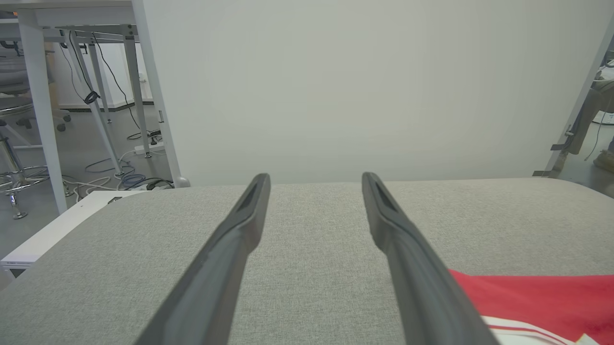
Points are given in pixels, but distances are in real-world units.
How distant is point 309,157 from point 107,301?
21.75 inches

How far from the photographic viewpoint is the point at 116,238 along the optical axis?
1.105ft

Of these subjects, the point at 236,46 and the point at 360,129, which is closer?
the point at 236,46

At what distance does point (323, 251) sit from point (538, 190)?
50.7 centimetres

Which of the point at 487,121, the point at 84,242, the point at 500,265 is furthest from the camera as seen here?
the point at 487,121

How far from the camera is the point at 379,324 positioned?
0.227 m

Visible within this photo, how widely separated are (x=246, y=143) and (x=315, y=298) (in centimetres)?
52.8

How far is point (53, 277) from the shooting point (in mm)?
275

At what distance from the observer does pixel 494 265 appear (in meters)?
0.288

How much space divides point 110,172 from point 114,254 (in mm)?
1337

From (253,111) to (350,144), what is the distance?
29.6 centimetres

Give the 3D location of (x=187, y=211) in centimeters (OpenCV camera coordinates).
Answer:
(-20.3, 8.0, 39.4)

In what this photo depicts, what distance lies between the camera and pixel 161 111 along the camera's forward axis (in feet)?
2.139

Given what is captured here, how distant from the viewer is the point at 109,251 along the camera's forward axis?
0.313m

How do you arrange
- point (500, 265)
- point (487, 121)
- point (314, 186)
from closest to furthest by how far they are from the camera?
point (500, 265), point (314, 186), point (487, 121)

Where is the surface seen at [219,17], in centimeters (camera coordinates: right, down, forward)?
(-20.9, -35.0, 55.1)

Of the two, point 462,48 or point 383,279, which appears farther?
point 462,48

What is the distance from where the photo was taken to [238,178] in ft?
2.461

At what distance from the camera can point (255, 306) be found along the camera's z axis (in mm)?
242

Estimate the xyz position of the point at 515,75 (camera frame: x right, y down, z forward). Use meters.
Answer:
(0.557, -0.236, 0.604)

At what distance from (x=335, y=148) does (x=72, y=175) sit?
5.115 ft

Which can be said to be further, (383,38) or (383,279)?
(383,38)

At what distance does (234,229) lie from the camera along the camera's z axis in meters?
0.075
